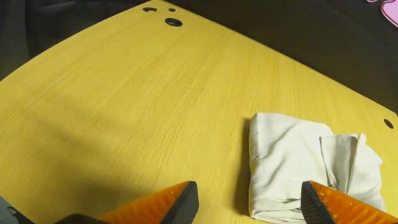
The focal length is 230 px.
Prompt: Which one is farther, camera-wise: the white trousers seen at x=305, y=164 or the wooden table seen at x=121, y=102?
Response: The wooden table.

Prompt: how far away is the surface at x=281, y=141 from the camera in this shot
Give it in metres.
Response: 0.33 metres.

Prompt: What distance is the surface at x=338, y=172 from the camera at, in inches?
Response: 12 inches.

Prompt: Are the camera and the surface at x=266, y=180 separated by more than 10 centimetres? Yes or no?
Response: Yes.

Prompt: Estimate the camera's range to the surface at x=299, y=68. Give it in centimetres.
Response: 68 centimetres.

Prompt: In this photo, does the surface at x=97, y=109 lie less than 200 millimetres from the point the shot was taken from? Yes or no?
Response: No.

